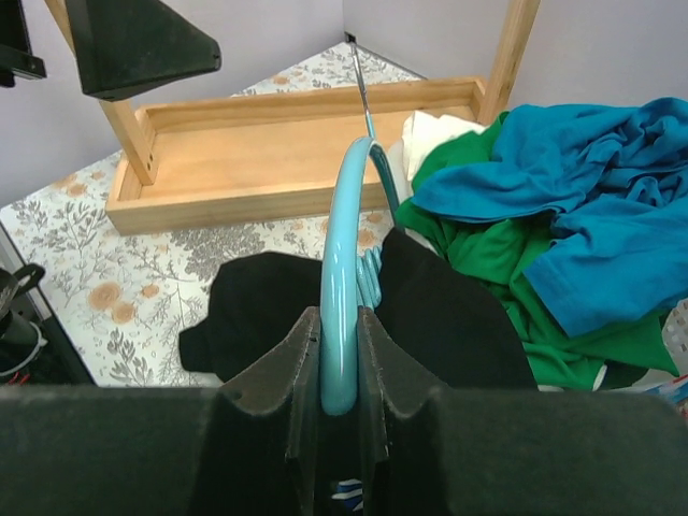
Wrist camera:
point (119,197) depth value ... 22 in.
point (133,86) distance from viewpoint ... 8 in.
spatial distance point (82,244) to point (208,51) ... 19 in.
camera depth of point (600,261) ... 12 in.
